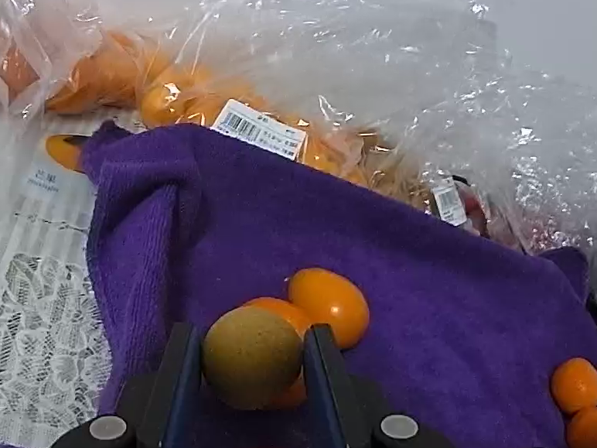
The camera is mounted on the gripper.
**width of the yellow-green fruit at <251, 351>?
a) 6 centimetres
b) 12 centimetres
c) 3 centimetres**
c

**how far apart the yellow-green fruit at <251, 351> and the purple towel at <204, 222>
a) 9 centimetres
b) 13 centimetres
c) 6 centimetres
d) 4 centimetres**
b

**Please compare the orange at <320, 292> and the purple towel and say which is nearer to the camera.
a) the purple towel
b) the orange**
b

